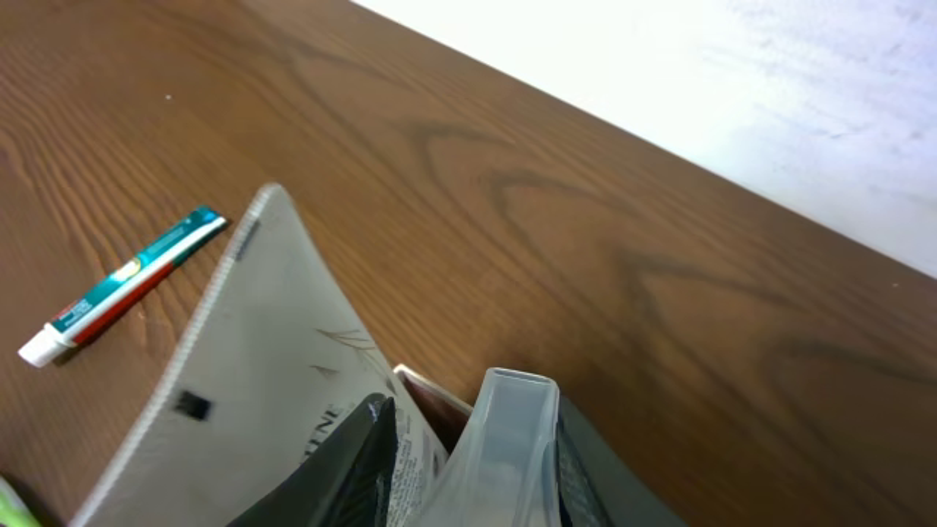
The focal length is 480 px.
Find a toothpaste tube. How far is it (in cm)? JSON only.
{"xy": [126, 286], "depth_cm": 31.5}
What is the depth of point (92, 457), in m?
0.275
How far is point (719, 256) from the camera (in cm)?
30.3
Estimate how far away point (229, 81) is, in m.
0.452
